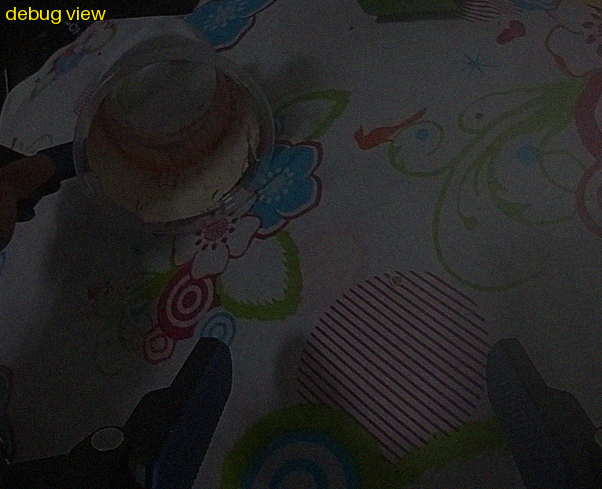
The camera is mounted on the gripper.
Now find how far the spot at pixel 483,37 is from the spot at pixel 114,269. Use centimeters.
20.0 cm

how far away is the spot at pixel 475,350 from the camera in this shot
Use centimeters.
12.5 cm

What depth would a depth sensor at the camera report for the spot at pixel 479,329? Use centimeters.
12.8 cm

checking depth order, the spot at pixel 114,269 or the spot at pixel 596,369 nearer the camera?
the spot at pixel 596,369

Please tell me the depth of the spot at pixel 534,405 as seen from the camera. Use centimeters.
8.4 cm

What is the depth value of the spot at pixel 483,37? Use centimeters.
18.1 cm

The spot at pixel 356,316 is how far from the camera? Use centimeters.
14.6 cm

